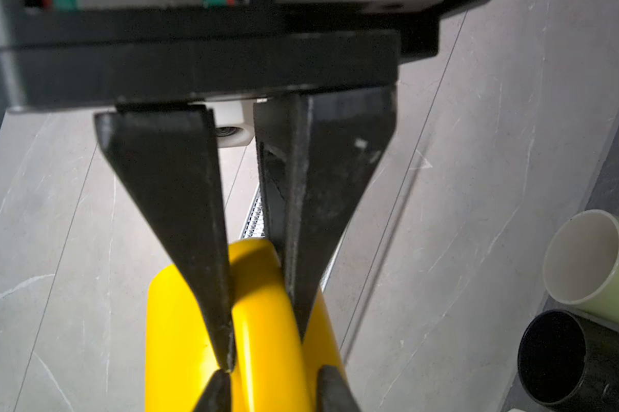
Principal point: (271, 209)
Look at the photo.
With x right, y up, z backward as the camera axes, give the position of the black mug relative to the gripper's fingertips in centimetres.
25.0, -7.8, -16.3

